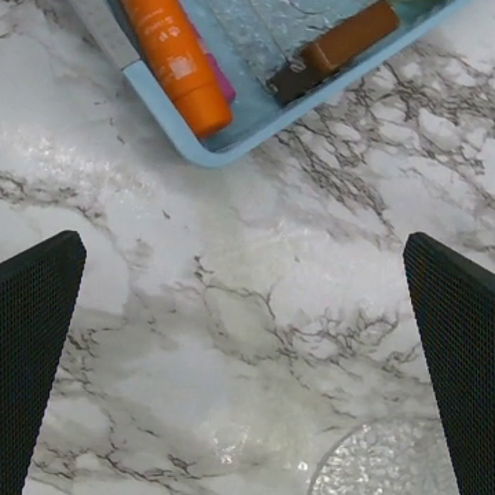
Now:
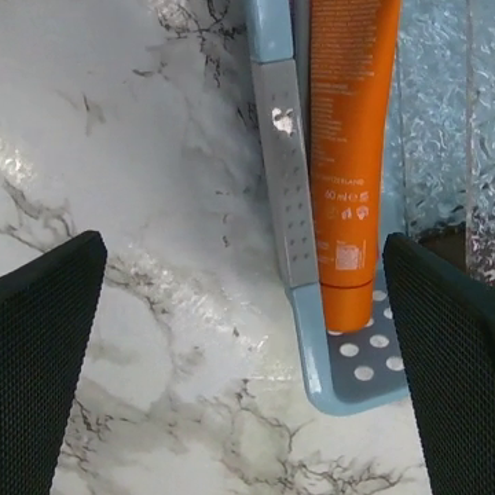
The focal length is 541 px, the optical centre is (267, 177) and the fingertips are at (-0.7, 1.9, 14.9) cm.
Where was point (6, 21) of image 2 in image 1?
out of view
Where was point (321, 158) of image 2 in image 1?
[132, 15]
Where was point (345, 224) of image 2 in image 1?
[166, 44]
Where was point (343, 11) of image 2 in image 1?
out of view
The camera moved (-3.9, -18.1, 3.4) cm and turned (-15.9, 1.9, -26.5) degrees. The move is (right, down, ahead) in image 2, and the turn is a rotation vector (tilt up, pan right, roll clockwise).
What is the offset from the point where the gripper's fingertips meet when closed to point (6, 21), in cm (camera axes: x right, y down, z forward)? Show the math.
Match in image 1: out of view, so can't triangulate
Depth by eye ~ 21.4 cm
Right of the camera = (x - centre x) * depth / focal length = (6 - 267) * 21.4 / 541 = -10.3 cm
Down from the camera = (y - centre y) * depth / focal length = (21 - 177) * 21.4 / 541 = -6.2 cm
From the fingertips = (right, down, depth) - fingertips = (-10.3, -6.2, 21.4) - (-0.7, 1.9, 14.9) = (-9.6, -8.1, 6.5) cm
Between the fingers? no
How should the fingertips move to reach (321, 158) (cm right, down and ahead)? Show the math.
Match in image 1: (132, 15)
Lens distortion: small
Corrected for the turn = (132, 15) rotated by (15.9, -1.9, 26.5) degrees = (230, -223)
Shift in y = -223 - 158 = -381 px
Pixels from centre = -223 - 177 = -400 px
Depth = (focal length * move down - pixels from centre * move ahead) / shift = (541 * (-18.1) - (-400) * 3.4) / (-381) = (-9792.1 - (-1360)) / (-381) = -8432.1 / (-381) = 22.1 cm
Right of the camera = (x - centre x) * depth / focal length = (321 - 267) * 22.1 / 541 = 2.2 cm
Down from the camera = (y - centre y) * depth / focal length = (158 - 177) * 22.1 / 541 = -0.8 cm
From the fingertips = (right, down, depth) - fingertips = (2.2, -0.8, 22.1) - (-0.7, 1.9, 14.9) = (2.9, -2.7, 7.2) cm
Between the fingers? no
